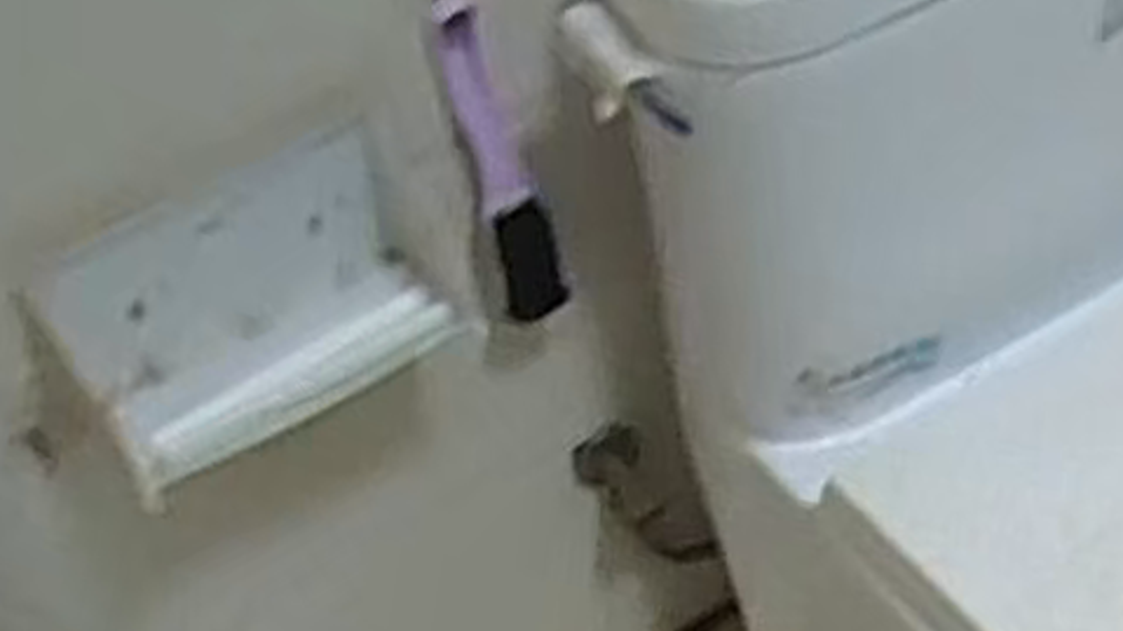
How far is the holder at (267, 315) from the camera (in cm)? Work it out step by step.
Opposite edges: (44, 340), (376, 152)
Actual span ≈ 21.2 cm
Span in the image = √((376 − 44)² + (340 − 152)²) = 382 px
Focal length ≈ 1720 px
Depth = focal length × actual span ÷ span in the image = 1720 × 21.2 ÷ 382 = 95.5 cm
